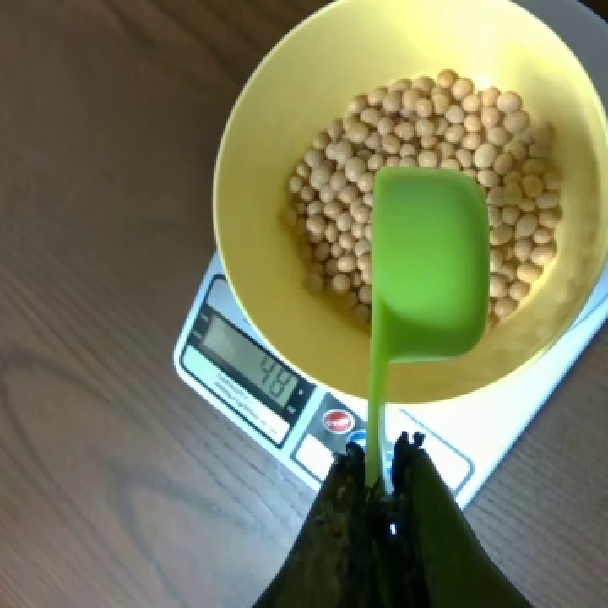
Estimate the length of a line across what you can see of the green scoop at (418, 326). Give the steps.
Actual span ≈ 2.3 cm
Opposite edges: (372, 325), (483, 328)
Span in pixels = sqrt((483 - 372)^2 + (328 - 325)^2) = 111 px
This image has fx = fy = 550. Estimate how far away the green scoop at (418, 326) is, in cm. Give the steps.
Depth = focal length * actual span / span in pixels = 550 * 2.3 / 111 = 11.4 cm
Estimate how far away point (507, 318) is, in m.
0.18
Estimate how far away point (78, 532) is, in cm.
32.1
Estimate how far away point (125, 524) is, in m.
0.31
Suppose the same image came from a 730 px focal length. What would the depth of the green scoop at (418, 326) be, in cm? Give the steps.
Depth = focal length * actual span / span in pixels = 730 * 2.3 / 111 = 15.1 cm
